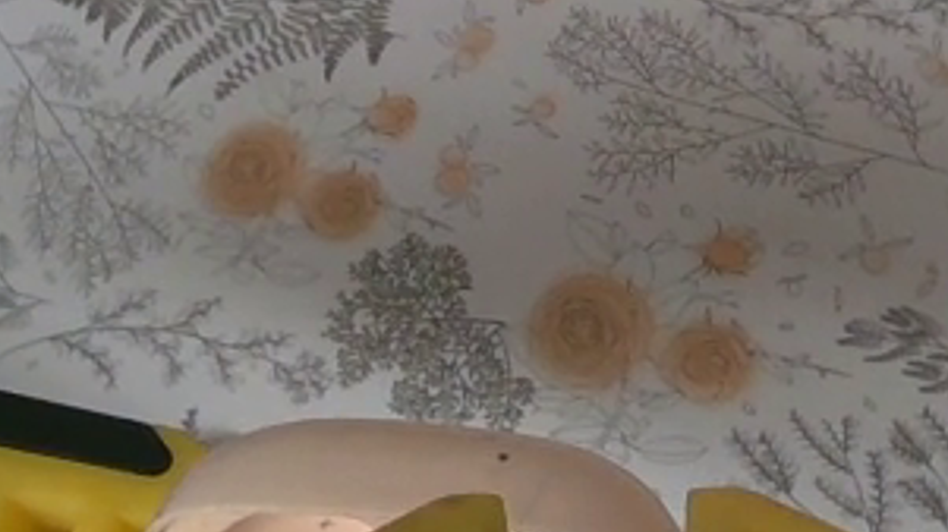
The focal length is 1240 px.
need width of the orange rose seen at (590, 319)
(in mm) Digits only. 40
